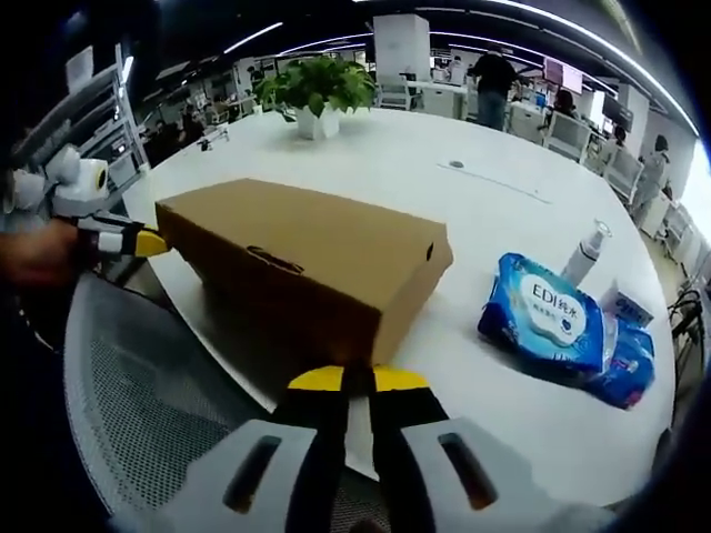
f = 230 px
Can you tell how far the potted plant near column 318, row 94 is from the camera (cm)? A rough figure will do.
Depth: 52cm.

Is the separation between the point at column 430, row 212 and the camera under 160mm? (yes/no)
no

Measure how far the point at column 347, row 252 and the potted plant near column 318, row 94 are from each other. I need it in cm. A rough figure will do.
Around 61cm.

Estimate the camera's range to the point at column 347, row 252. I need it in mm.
Roughly 129mm from the viewpoint.

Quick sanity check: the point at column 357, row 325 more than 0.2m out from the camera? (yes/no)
no

